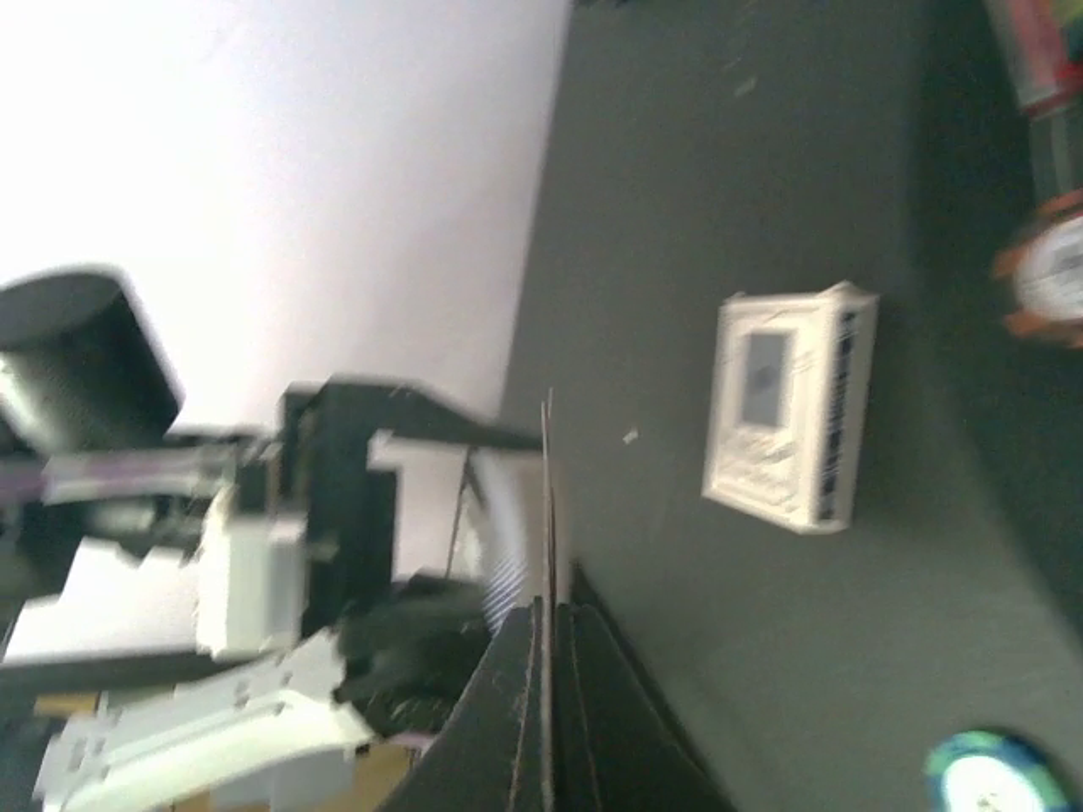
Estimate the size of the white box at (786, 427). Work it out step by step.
Physical span: about 8.9 cm
Endpoints: (777, 523), (800, 295)
Span in pixels = sqrt((800 - 777)^2 + (523 - 295)^2) = 229 px
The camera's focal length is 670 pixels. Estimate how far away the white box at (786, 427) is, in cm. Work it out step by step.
Distance = focal length * physical span / span in pixels = 670 * 8.9 / 229 = 26.0 cm
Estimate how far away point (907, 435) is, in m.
0.230
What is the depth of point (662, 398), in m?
0.381
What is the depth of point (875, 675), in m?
0.237
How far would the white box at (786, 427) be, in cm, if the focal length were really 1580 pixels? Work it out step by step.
Distance = focal length * physical span / span in pixels = 1580 * 8.9 / 229 = 61.4 cm
